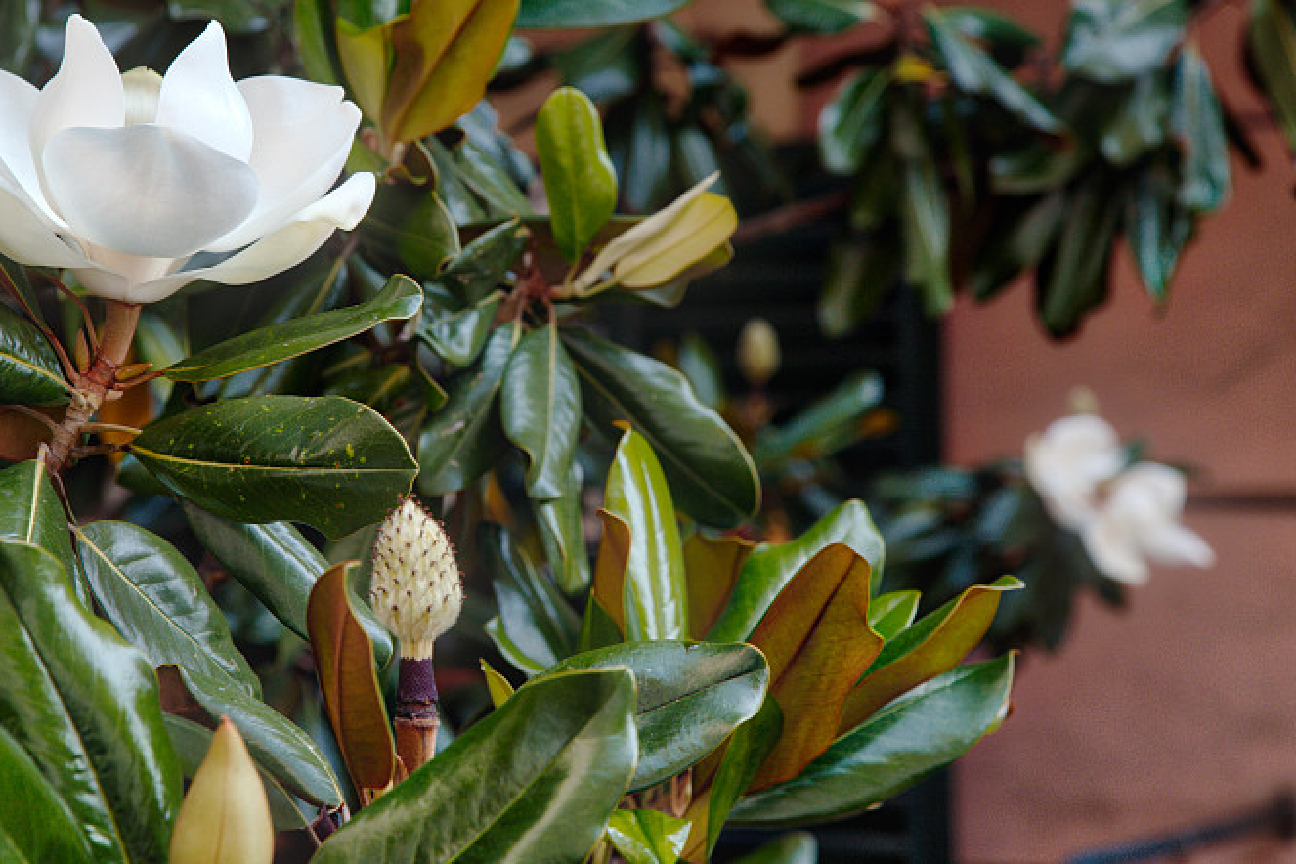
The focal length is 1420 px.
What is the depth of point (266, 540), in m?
0.620
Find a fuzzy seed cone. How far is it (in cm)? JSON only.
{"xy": [415, 579], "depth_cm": 54.7}
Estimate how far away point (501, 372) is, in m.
0.782
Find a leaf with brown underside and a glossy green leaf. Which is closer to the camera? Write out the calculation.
Leaf with brown underside: at (816, 655), depth ≈ 61.1 cm
Glossy green leaf: at (282, 460), depth ≈ 54.4 cm
Depths: 54.4 < 61.1
Closer: glossy green leaf
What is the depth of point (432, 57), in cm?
73.7
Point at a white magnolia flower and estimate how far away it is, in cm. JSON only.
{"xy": [145, 165], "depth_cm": 50.0}
